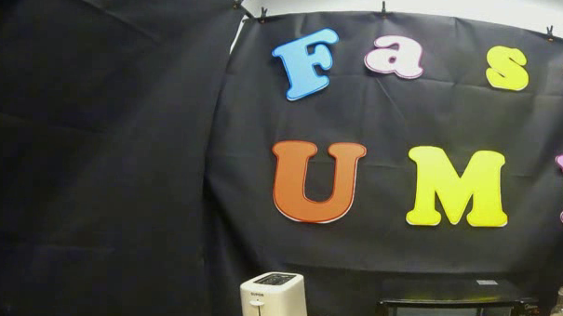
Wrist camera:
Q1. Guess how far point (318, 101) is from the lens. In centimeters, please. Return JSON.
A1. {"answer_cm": 105.7}

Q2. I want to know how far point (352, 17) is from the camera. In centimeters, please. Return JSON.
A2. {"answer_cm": 114.7}

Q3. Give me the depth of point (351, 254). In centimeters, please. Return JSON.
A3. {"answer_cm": 84.3}

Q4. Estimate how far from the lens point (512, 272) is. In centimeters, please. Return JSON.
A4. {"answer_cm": 63.4}

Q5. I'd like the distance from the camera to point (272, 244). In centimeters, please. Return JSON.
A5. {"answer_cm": 92.8}

